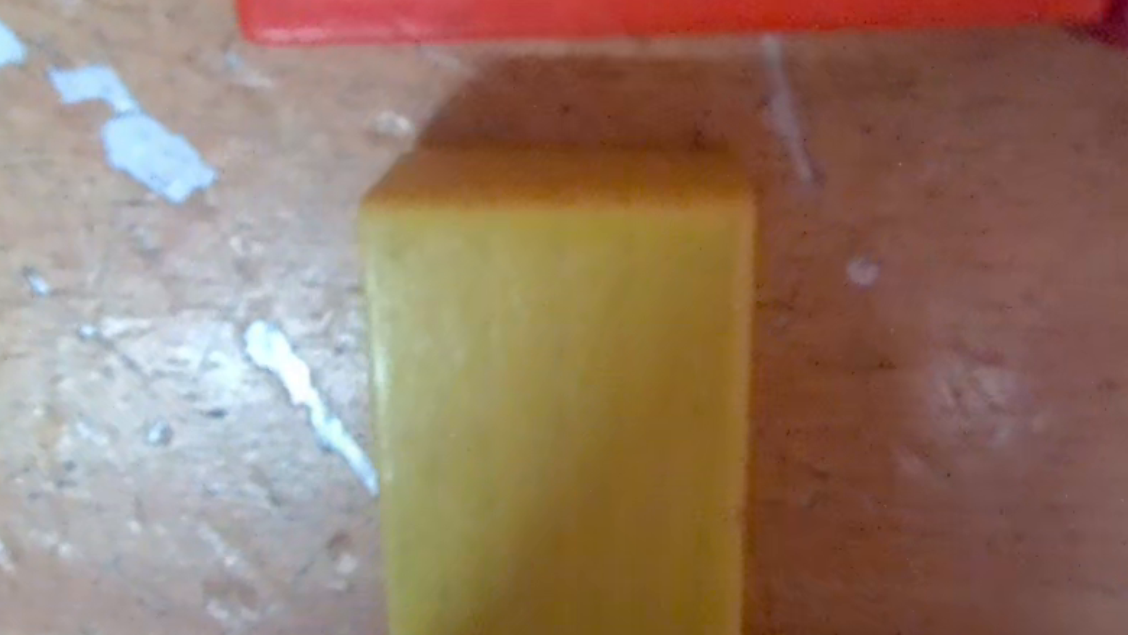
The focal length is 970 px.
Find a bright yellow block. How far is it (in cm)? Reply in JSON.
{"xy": [557, 271], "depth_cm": 6.9}
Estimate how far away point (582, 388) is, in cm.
7.1
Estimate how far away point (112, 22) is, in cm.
8.4
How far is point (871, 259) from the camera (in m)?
0.083
